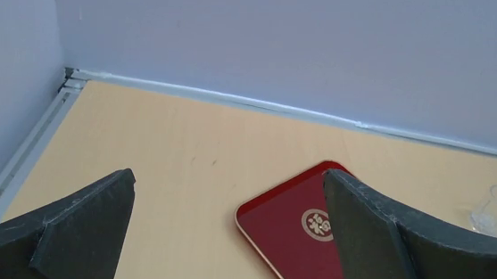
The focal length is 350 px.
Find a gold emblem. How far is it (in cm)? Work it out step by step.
Pixel: (316, 225)
Edge pixels: (312, 208), (320, 241)
Apparent size = √((320 - 312)² + (241 - 208)²) = 34 px
Actual size ≈ 5.3 cm
Distance from the camera = focal length × actual size / apparent size = 350 × 5.3 / 34 = 54.6 cm
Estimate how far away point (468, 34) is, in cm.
61.6
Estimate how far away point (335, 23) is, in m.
0.611
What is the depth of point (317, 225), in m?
0.513
